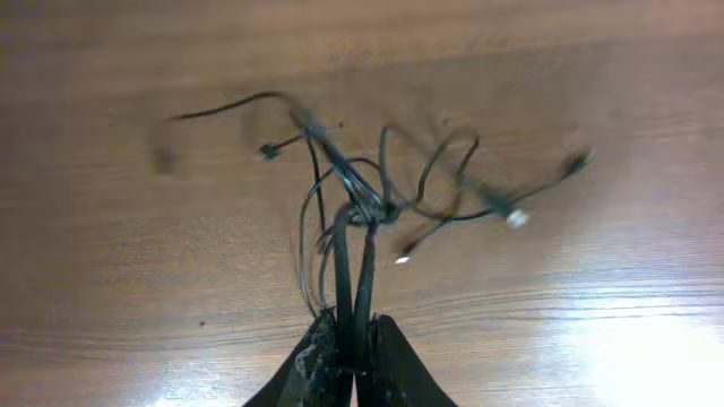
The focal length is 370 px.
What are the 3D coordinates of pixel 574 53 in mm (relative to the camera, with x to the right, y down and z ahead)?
(205, -146, 353)

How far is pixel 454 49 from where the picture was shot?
0.357 m

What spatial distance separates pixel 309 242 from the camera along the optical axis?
1.211 ft

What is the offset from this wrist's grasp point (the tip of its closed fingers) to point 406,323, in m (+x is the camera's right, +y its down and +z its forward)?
(0.045, 0.087, 0.274)

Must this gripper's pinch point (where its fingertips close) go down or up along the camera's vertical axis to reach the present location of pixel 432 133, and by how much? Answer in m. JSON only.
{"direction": "up", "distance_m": 0.103}

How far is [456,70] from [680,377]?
0.379m

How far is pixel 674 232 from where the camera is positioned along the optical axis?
0.358 metres

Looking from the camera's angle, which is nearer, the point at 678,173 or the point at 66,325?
the point at 678,173

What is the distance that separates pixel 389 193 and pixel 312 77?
13.8cm

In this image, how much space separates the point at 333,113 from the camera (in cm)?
36.3

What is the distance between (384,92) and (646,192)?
0.276 metres

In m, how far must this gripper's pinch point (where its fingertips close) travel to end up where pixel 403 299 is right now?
0.283

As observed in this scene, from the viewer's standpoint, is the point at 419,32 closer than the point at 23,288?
Yes

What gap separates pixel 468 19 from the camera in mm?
355

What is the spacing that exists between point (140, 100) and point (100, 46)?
6.8 cm

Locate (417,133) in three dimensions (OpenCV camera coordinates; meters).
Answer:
(0.054, -0.069, 0.361)

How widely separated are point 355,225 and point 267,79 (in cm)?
16.9

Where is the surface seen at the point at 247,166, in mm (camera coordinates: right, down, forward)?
(-116, -37, 368)

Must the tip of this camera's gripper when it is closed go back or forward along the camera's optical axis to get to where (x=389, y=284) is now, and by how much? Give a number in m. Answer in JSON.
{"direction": "forward", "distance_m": 0.273}

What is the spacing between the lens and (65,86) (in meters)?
0.370

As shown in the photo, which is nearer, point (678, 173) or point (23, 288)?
point (678, 173)

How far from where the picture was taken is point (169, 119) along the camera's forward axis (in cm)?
36.8

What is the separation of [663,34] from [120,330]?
618mm

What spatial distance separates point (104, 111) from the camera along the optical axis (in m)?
0.369

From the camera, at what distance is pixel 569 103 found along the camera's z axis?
355 mm
